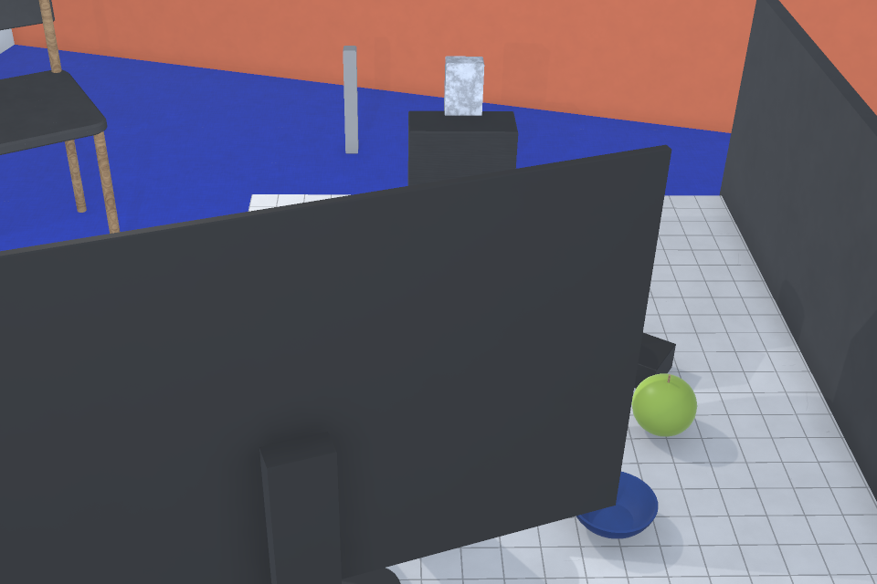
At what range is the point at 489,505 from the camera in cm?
99.1

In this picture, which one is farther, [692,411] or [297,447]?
[692,411]

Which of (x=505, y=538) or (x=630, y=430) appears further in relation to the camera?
(x=630, y=430)

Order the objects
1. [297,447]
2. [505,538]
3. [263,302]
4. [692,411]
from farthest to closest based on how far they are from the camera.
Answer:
[692,411] > [505,538] > [297,447] > [263,302]

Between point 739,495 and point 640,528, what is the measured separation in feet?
0.502

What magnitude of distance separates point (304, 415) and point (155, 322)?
0.495ft

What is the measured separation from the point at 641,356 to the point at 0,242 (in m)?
2.455

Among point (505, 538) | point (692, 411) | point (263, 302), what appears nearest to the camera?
point (263, 302)

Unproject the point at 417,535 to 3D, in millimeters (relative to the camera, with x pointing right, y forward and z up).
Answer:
(-19, 978, -216)

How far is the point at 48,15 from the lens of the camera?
10.047 ft

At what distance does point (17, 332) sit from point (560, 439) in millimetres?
471

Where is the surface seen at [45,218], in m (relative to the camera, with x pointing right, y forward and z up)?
(-1.202, 3.376, 0.225)

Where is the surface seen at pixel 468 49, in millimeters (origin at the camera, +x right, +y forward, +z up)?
(109, 4054, 890)

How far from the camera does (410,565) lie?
1125 mm

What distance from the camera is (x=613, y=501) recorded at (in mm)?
1053

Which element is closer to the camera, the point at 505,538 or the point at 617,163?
the point at 617,163

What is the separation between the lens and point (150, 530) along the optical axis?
86.3 cm

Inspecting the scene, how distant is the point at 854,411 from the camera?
1.274m

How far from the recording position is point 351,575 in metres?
0.975

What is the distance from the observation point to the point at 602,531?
1131mm

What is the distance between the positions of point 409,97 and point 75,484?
11.429 feet

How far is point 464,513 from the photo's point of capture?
985 mm

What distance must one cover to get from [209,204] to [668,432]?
245.0cm
